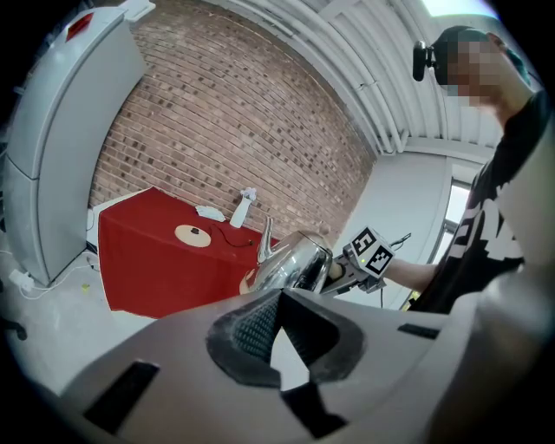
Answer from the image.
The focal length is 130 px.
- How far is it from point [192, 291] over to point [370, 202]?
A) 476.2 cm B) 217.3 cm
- B)
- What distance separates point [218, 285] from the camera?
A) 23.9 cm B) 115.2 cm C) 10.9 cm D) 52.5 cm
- D)
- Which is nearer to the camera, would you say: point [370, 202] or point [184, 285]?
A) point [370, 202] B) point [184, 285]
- B)
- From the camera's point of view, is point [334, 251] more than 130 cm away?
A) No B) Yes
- B)
